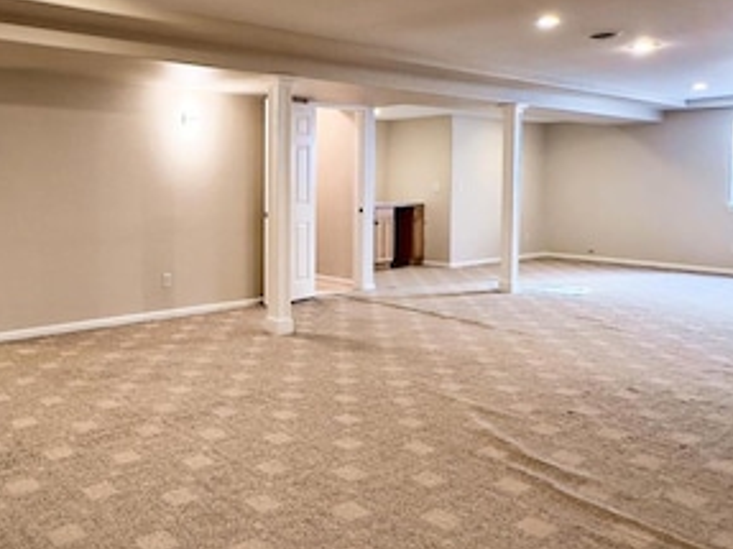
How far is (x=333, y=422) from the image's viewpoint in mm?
3772

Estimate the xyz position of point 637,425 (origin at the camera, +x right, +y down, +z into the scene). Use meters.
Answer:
(1.33, 0.75, 4.04)

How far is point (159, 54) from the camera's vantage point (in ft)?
14.9

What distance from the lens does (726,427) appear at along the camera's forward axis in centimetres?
410

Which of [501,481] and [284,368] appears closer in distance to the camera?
[501,481]

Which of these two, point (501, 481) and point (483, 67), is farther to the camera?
point (483, 67)

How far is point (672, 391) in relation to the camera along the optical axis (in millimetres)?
4713

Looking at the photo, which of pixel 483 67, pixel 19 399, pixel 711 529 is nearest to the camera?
pixel 711 529

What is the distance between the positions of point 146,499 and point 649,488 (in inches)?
81.0

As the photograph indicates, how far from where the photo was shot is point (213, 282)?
6.58m

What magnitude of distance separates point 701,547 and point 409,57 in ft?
14.7

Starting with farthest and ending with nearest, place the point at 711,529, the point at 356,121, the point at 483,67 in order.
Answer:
the point at 356,121 > the point at 483,67 > the point at 711,529

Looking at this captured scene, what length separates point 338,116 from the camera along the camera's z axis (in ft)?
27.4

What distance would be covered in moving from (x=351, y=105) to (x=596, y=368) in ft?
12.7

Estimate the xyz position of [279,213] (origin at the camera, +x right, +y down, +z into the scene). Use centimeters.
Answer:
(-76, -52, 569)

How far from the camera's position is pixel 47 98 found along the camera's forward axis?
5050mm

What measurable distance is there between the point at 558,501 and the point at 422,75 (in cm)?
453

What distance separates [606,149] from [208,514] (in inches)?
392

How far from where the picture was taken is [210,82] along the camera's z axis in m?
5.71

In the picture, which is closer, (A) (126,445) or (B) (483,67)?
(A) (126,445)

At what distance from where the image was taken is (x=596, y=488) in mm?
3198

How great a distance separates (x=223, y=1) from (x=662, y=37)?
344 cm

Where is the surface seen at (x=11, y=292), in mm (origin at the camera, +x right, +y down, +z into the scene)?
(-2759, 141, 5009)
